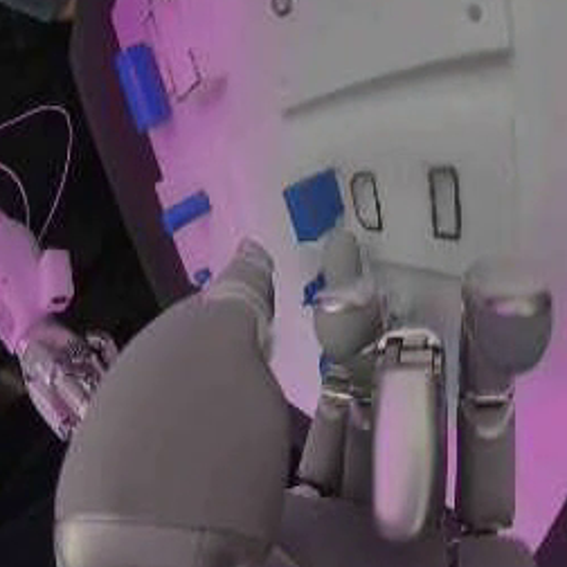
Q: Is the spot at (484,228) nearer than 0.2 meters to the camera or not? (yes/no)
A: yes
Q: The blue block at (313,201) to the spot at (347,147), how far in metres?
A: ~0.025 meters
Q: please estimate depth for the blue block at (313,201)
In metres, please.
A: ~0.131 meters
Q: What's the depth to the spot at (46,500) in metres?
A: ~0.713 meters
